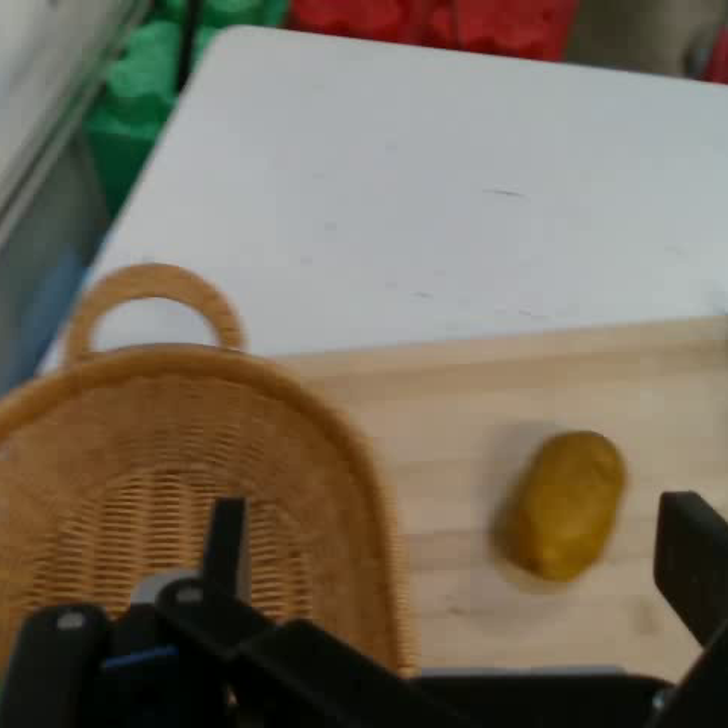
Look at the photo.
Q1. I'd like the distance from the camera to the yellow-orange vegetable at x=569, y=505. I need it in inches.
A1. 19.7 inches

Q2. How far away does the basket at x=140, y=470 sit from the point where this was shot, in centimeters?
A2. 57.1 centimeters

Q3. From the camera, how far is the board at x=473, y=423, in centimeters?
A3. 59.4 centimeters

